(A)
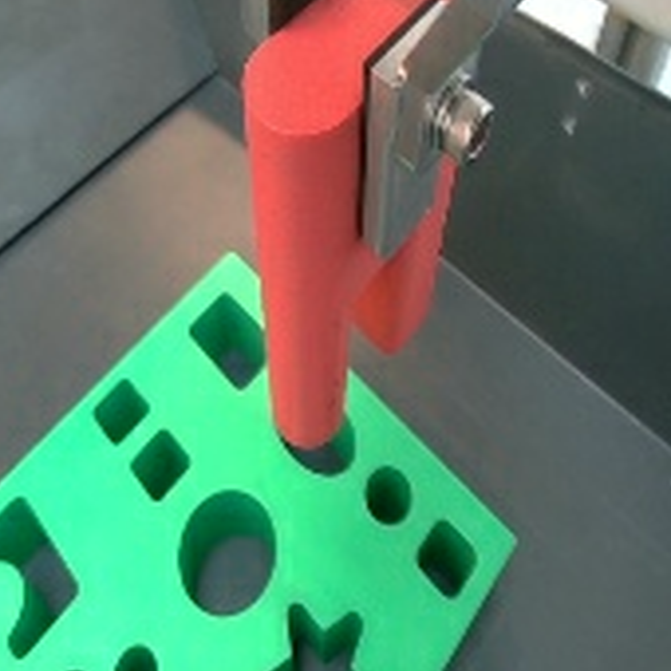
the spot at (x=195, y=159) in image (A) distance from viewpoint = 53.5 centimetres
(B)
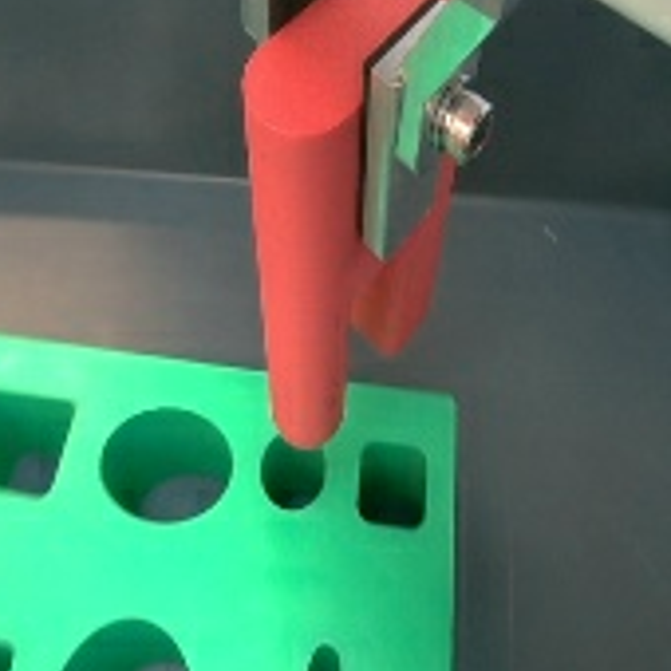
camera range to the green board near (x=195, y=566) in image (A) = 36.5 centimetres
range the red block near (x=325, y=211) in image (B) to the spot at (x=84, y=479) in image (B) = 17.2 centimetres
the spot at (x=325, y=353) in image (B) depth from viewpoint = 15.9 centimetres
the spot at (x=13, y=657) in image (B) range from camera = 23.3 centimetres
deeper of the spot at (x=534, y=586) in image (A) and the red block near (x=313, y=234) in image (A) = the spot at (x=534, y=586) in image (A)
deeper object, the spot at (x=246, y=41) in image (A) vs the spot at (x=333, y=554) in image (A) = the spot at (x=246, y=41) in image (A)
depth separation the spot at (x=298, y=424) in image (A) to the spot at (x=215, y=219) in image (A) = 32.7 centimetres
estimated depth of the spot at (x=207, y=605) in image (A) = 36.6 centimetres
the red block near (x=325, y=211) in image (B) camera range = 12.6 centimetres
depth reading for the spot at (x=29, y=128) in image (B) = 38.7 centimetres
